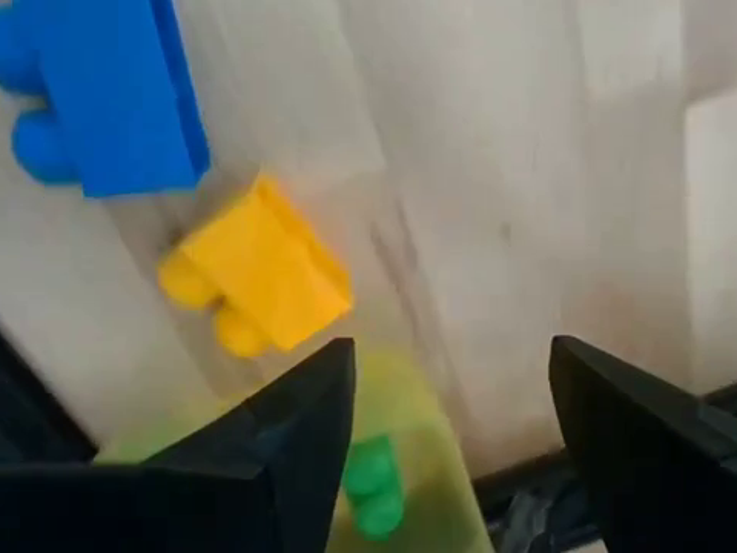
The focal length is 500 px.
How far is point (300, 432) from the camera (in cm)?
6.8
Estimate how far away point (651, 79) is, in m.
0.224
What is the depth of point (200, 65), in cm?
18.9
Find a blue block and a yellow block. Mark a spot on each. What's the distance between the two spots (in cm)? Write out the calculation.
Blue block: at (99, 92), depth ≈ 15.9 cm
Yellow block: at (252, 269), depth ≈ 19.5 cm
Gap in the image plane ≈ 6.8 cm
Depth gap = 19.5 - 15.9 = 3.6 cm
Total distance = √(gap in the image plane² + depth gap²) = √(6.8² + 3.6²) = 7.7 cm
